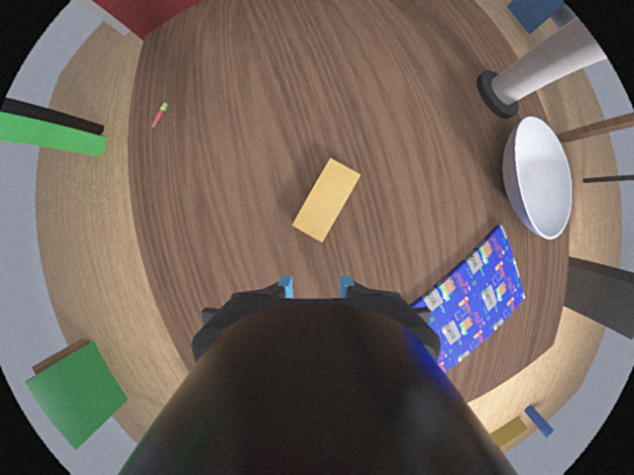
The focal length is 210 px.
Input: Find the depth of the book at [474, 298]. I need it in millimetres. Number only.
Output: 242
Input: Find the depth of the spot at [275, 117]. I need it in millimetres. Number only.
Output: 245
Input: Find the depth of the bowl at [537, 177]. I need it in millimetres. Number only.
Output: 216
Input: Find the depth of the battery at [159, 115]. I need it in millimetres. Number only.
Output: 244
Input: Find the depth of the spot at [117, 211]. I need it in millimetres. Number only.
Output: 979
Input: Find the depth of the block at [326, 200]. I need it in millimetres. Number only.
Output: 233
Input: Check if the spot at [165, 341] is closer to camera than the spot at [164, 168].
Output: no
